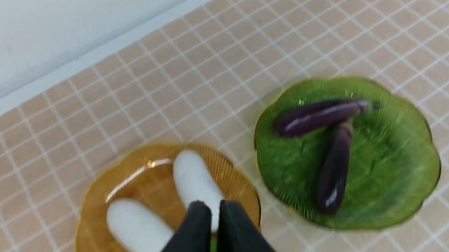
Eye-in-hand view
Bucketing x into two bins where bin 0 is the right half, which does the part of the amber plate seen at column 139, row 179 fall in, column 1 or column 0? Answer in JSON. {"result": "column 1"}
For the longest reach from an image edge to the amber plate seen at column 139, row 179, should the arm enter from the left or right edge? Answer in JSON. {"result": "right"}
Is the green plate seen at column 394, row 168 lost if only the left half of the frame is kept? Answer in JSON. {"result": "yes"}
